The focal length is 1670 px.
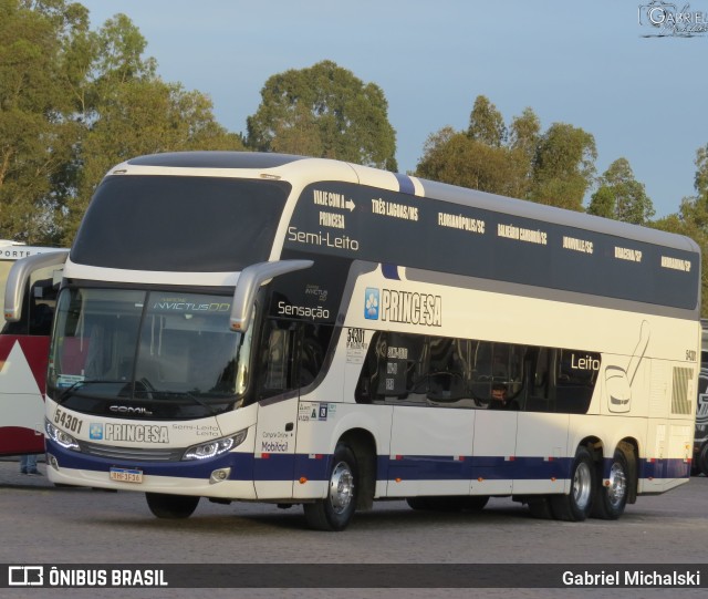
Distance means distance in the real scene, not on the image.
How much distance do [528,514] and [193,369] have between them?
8.86 metres

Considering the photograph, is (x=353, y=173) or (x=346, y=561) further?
(x=353, y=173)

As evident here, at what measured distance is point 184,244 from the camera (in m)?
16.7

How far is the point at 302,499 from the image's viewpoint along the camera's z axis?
55.7 feet

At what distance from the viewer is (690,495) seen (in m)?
31.8

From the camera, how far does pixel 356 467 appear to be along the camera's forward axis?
18.1 metres

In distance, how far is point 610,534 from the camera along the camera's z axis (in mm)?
20109

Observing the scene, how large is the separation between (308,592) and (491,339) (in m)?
8.81

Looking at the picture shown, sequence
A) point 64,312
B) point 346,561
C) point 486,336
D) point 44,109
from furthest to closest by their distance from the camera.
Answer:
point 44,109, point 486,336, point 64,312, point 346,561

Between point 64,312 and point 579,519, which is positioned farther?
point 579,519

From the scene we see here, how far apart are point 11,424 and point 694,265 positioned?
35.3 ft

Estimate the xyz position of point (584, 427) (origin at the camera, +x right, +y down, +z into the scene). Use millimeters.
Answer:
(3152, 1754, 22812)

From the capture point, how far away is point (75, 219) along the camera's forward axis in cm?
7556

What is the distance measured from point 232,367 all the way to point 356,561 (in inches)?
107

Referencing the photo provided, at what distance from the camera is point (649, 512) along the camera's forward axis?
25922 millimetres

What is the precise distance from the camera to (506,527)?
20.6 metres

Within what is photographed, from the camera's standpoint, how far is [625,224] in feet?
79.9

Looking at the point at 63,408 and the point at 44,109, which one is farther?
the point at 44,109

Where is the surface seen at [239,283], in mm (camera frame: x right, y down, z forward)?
(-1070, -145, 15594)

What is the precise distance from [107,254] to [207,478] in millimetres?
2580

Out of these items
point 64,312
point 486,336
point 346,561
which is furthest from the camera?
point 486,336

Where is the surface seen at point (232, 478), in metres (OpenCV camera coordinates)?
(-1.17, 1.74, 16.19)

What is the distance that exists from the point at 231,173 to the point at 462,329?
410 cm
